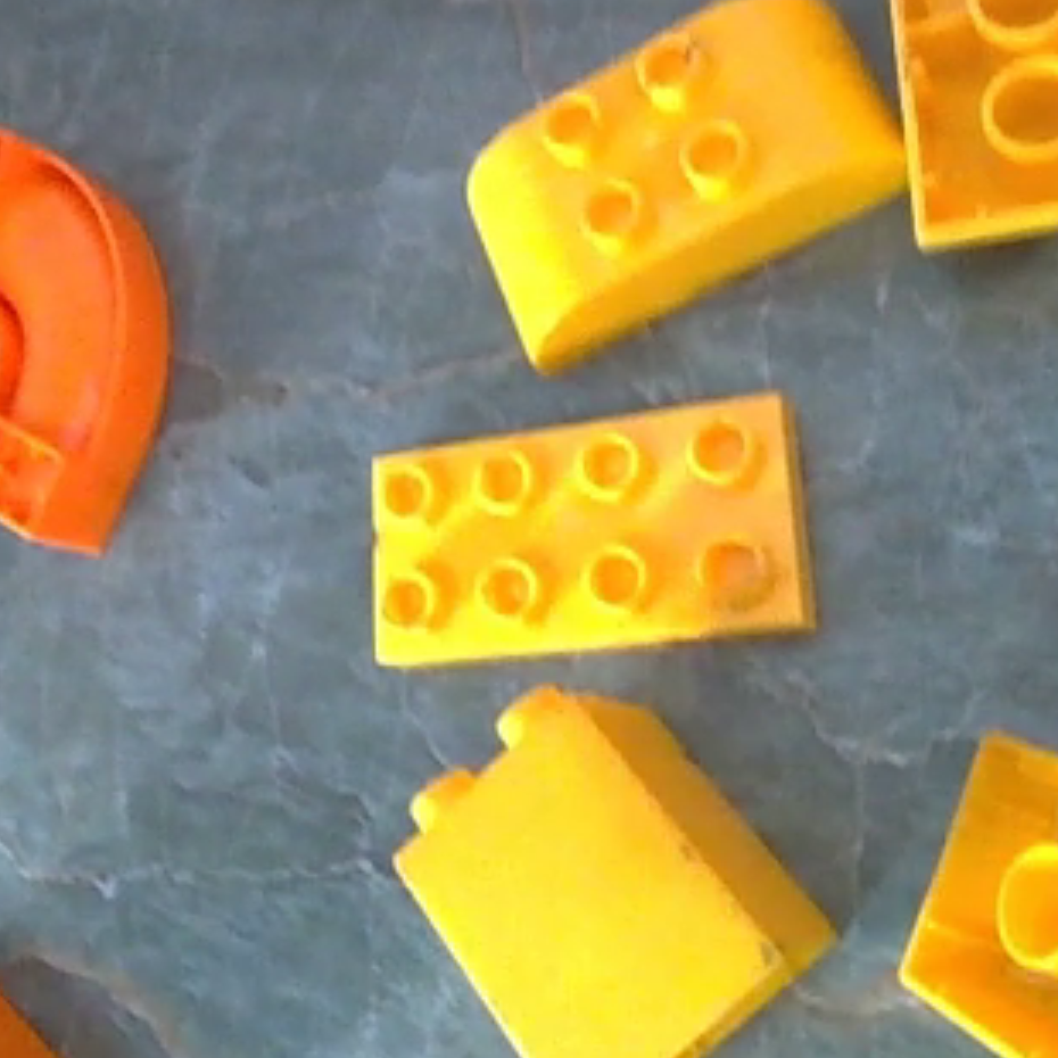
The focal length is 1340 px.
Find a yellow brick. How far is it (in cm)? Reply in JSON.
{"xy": [619, 919], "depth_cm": 15.1}
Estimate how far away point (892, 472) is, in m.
0.181
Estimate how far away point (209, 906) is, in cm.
21.2
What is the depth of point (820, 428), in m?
0.187
